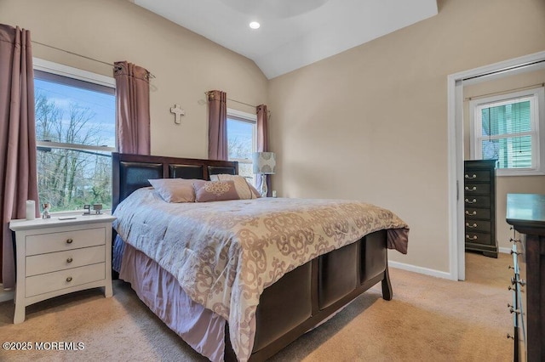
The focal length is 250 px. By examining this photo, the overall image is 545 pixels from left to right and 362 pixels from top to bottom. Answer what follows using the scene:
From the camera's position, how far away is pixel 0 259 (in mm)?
2127

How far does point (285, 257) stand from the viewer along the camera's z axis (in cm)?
128

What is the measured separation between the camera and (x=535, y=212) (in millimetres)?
805

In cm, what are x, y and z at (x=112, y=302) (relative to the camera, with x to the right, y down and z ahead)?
(-140, 106, 220)

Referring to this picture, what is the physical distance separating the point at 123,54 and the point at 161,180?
1.60 m

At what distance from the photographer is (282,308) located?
1338mm

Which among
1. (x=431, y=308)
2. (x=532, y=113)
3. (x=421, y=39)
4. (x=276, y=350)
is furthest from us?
(x=532, y=113)

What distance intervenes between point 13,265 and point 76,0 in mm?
2654

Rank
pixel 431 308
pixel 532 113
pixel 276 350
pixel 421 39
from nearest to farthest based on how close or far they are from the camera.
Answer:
pixel 276 350 → pixel 431 308 → pixel 421 39 → pixel 532 113

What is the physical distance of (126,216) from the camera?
2.37 meters

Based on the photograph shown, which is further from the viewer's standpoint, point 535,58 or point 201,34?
point 201,34

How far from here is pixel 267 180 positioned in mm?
4461

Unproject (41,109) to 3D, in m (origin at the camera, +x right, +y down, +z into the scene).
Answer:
(-2.29, -0.71, 2.49)

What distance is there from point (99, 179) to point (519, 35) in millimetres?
4569

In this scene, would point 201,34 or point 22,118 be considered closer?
point 22,118

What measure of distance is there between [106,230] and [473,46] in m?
4.09

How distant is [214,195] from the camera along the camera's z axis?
260 centimetres

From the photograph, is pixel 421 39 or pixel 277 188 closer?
pixel 421 39

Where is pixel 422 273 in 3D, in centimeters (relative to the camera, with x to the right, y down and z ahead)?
(175, 108, 292)

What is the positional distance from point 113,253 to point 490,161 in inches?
192

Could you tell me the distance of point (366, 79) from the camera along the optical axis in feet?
11.1

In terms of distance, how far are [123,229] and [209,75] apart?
2557mm

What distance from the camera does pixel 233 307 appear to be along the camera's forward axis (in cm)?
109
